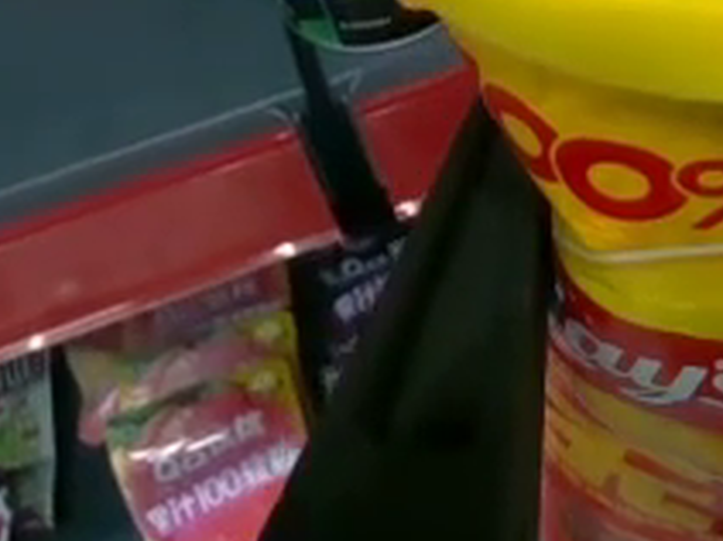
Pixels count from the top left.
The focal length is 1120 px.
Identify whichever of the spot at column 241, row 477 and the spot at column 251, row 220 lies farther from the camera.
the spot at column 241, row 477
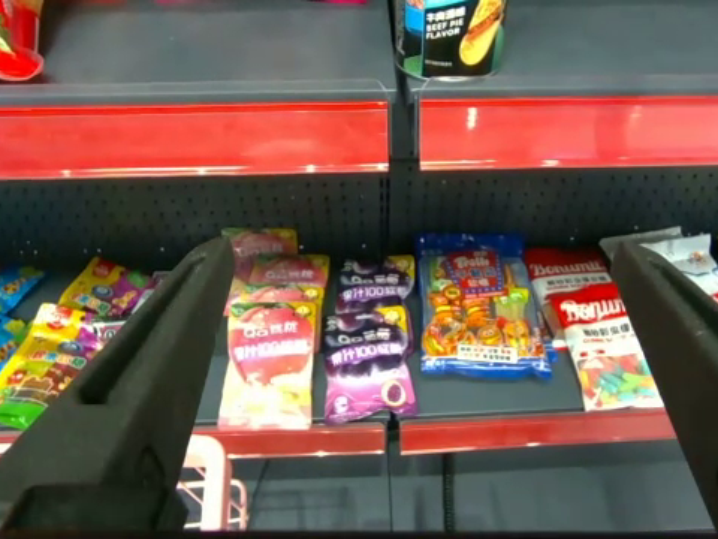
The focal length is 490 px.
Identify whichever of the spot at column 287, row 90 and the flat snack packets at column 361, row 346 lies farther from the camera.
the flat snack packets at column 361, row 346
